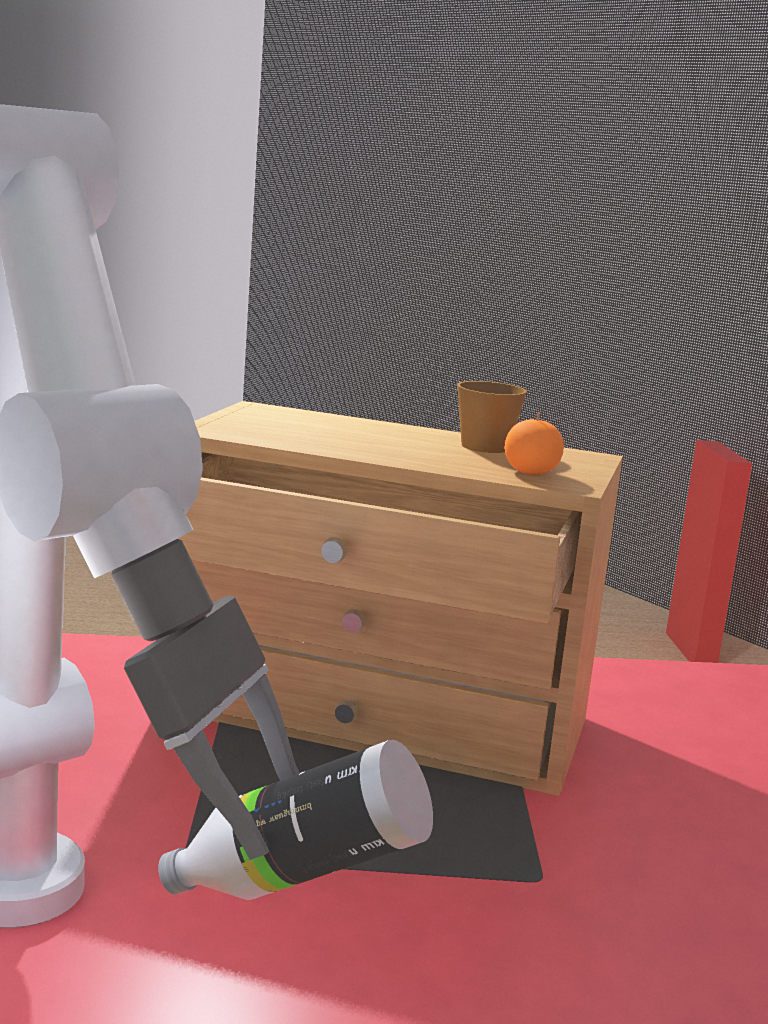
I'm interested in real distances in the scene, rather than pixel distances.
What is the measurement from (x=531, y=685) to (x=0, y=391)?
0.705 m

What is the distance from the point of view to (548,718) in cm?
151.1

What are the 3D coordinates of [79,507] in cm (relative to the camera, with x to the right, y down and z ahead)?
(-19.2, -0.3, 79.8)

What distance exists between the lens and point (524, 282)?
5.180 meters

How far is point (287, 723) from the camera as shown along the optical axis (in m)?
1.557

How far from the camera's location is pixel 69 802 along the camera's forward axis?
1380 mm

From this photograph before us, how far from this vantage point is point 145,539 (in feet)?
2.689

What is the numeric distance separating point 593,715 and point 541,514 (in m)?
0.338

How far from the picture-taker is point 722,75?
4.366 m

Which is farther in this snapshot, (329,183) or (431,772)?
(329,183)

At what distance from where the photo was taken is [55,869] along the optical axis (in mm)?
1193

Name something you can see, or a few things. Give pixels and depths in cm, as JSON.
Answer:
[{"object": "cup", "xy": [488, 414], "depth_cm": 154.0}]

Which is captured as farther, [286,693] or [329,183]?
[329,183]

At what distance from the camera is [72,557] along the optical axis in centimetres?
479.8

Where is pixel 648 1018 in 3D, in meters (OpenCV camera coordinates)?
(0.232, 0.445, 1.112)

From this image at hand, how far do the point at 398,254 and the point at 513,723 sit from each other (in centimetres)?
450.9

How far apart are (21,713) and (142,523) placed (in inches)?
14.98

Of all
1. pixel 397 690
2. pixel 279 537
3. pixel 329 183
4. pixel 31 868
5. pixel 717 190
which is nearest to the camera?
pixel 31 868
